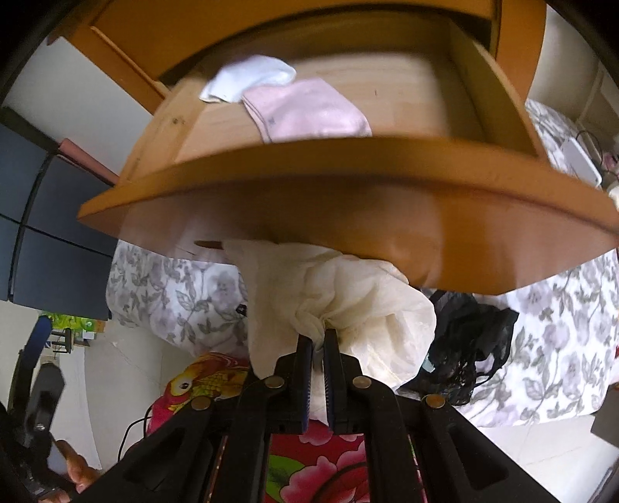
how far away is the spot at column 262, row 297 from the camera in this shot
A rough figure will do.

0.13 m

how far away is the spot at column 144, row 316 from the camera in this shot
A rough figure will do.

0.44 m

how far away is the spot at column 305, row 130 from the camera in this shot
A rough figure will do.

0.17 m

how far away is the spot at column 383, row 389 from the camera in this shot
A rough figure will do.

0.07 m

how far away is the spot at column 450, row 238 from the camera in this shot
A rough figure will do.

0.08 m

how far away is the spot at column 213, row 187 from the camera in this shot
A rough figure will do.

0.08 m

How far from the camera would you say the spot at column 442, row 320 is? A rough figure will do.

0.26 m

